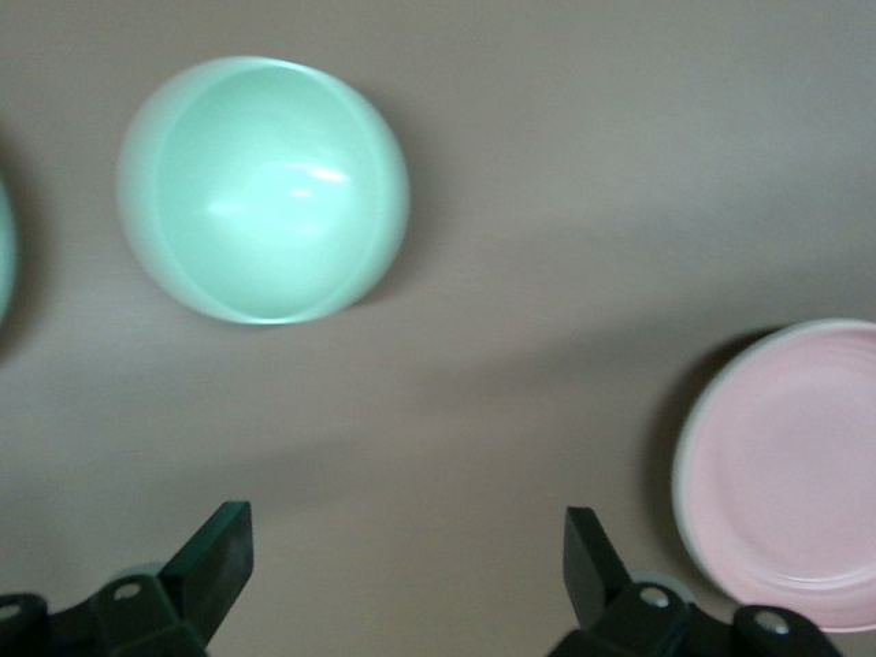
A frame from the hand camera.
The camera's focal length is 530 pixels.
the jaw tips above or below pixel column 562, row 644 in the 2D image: Above
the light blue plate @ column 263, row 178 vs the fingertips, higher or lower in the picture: Higher
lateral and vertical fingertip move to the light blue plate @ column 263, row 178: Left 9.6 cm, then up 14.1 cm
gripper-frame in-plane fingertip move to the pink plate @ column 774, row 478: Right 23.1 cm, then down 5.0 cm
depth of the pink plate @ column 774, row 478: 35.0 cm
